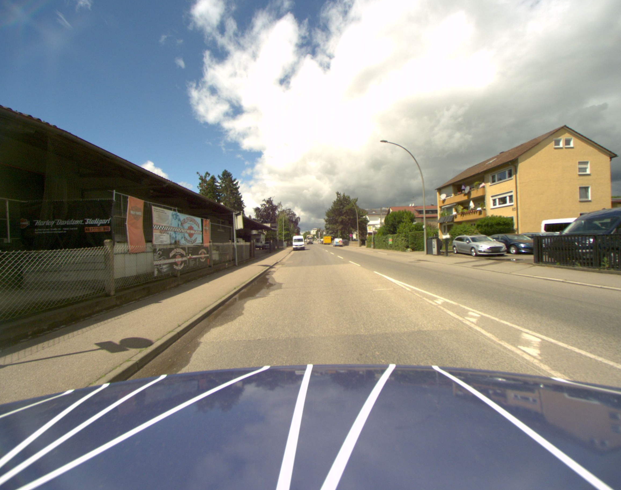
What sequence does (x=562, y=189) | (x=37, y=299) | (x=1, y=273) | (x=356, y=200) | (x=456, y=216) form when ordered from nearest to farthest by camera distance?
(x=37, y=299) → (x=1, y=273) → (x=562, y=189) → (x=456, y=216) → (x=356, y=200)

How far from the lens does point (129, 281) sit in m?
7.65

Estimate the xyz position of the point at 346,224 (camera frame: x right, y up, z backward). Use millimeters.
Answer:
(8228, 4752, -56728)

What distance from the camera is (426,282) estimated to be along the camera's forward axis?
8770mm

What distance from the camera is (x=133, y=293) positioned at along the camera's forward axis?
7037mm

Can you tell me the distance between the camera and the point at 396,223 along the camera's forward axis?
2822cm

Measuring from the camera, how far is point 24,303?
6.04 meters

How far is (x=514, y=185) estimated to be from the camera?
25711 millimetres

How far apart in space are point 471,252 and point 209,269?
17327 mm

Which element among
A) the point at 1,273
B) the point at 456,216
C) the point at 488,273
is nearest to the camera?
the point at 1,273

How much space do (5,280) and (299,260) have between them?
53.6 ft

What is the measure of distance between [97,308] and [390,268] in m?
11.9

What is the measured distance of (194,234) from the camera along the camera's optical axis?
39.2ft

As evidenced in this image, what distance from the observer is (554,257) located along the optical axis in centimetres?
1086

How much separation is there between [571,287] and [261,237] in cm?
4051

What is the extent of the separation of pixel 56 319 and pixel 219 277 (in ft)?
22.0

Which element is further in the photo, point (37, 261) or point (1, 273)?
point (1, 273)

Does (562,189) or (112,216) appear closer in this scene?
(112,216)

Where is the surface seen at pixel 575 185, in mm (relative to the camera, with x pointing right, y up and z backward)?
(27374, 6175, -25224)

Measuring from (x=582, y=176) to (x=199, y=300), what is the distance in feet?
122

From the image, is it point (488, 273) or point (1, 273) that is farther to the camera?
point (488, 273)

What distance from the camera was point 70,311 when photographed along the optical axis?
536cm

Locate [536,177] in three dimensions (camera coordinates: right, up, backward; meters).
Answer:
(23.22, 6.97, -25.08)
